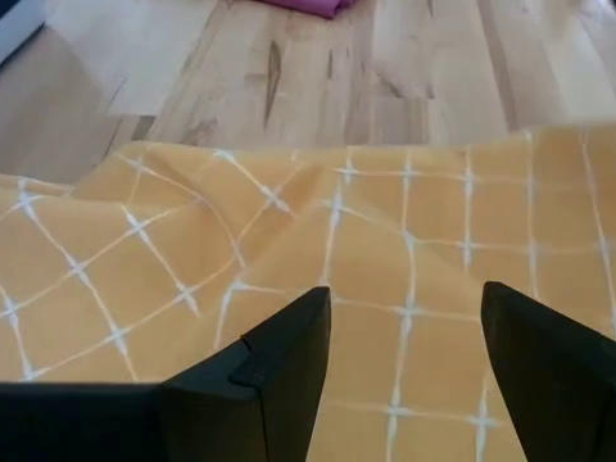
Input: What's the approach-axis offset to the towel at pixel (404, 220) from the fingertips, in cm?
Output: 11 centimetres
